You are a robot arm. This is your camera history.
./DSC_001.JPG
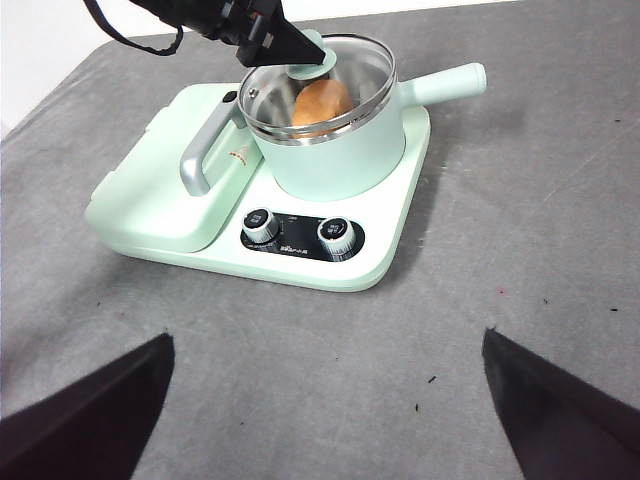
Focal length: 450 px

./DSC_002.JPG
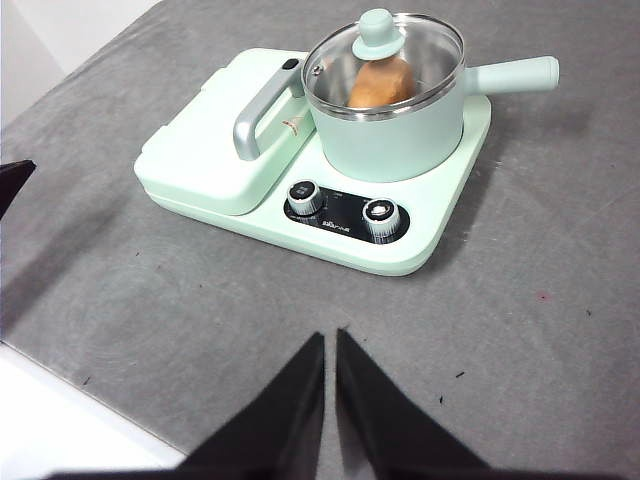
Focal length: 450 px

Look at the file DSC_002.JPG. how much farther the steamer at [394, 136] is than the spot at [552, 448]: 0.080 metres
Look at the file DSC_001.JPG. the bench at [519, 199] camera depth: 0.476 metres
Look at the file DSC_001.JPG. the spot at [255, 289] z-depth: 0.493 metres
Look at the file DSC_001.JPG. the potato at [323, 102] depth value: 0.436 metres
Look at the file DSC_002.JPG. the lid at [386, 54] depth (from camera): 0.410 metres
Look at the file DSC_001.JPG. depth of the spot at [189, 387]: 0.440 metres
